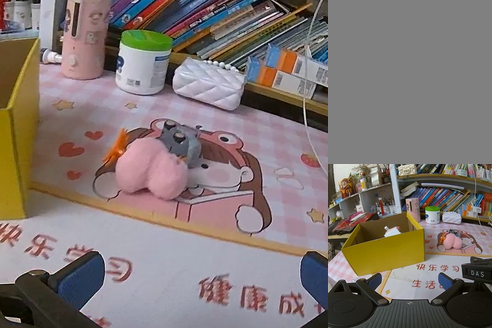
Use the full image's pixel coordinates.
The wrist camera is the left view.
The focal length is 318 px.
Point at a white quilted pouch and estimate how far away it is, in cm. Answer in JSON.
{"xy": [210, 86], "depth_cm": 52.5}
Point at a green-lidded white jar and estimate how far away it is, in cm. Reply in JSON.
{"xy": [144, 61], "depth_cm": 49.4}
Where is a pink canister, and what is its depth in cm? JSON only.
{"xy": [85, 33], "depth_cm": 48.8}
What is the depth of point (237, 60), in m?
0.635
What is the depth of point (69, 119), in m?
0.428
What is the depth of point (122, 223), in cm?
30.2
